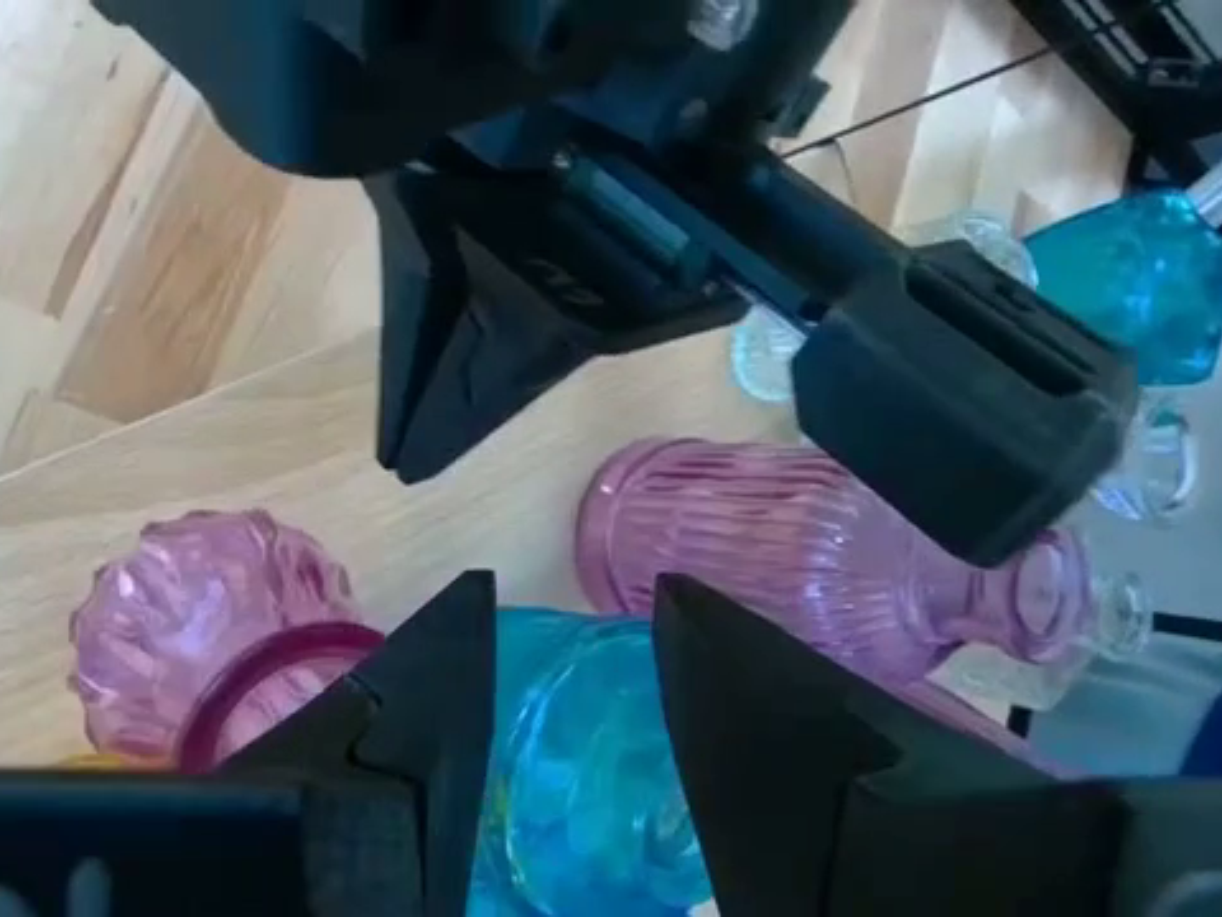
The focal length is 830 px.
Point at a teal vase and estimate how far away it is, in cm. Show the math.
Position in the image: (1154, 278)
Edges: (1153, 195), (1216, 359)
Size in pixels = √((1216 - 1153)² + (359 - 195)²) = 176 px
Actual size ≈ 7.6 cm
Distance = focal length · actual size / size in pixels = 830 · 7.6 / 176 = 35.8 cm
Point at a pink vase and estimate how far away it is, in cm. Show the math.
Position in the image: (752, 518)
Edges: (585, 499), (1087, 625)
Size in pixels = √((1087 - 585)² + (625 - 499)²) = 518 px
Actual size ≈ 13.3 cm
Distance = focal length · actual size / size in pixels = 830 · 13.3 / 518 = 21.3 cm
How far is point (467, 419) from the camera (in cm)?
16.1
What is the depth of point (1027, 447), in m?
0.084
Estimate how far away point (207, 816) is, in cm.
3.4
